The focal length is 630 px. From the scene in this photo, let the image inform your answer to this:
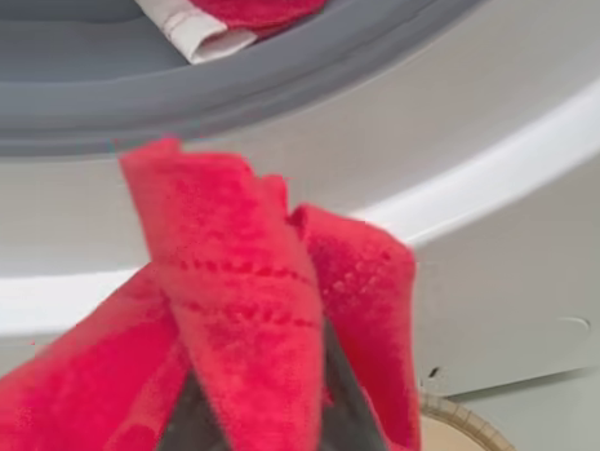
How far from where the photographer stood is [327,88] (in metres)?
0.205

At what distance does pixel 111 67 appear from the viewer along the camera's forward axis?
0.187 m

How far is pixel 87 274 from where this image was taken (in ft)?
0.803

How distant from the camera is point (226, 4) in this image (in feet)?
0.581

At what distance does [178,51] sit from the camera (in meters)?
0.185
